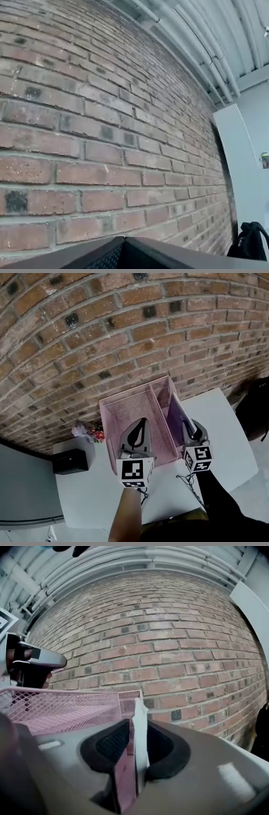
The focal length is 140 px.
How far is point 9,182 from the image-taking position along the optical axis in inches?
6.88

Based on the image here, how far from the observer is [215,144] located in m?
1.300

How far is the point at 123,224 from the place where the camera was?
0.933ft

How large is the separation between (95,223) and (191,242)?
47.1 centimetres

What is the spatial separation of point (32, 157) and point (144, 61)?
783mm

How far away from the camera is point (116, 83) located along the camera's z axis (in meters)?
0.503

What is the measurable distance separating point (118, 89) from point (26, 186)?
16.35 inches

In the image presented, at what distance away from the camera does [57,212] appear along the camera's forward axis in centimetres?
20.6

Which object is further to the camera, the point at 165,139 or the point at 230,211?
the point at 230,211

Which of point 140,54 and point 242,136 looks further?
point 242,136

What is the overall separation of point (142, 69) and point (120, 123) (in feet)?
1.415

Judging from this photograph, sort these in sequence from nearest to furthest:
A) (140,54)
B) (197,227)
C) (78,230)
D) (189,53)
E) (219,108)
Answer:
(78,230) → (197,227) → (140,54) → (189,53) → (219,108)

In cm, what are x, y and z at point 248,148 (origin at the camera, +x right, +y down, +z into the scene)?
(104.6, 7.3, 107.0)

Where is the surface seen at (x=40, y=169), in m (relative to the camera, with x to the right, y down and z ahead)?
(-0.178, 0.058, 0.221)

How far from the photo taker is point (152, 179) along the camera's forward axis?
0.425 meters

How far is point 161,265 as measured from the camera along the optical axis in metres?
0.052

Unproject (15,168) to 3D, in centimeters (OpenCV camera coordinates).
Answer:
(-21.2, 4.9, 19.1)

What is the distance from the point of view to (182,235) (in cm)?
41.3

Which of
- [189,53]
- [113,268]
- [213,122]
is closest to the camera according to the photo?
[113,268]

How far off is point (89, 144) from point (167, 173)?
1.041 ft

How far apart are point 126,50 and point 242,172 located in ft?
4.314

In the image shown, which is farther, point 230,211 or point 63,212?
point 230,211

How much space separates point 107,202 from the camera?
11.16 inches
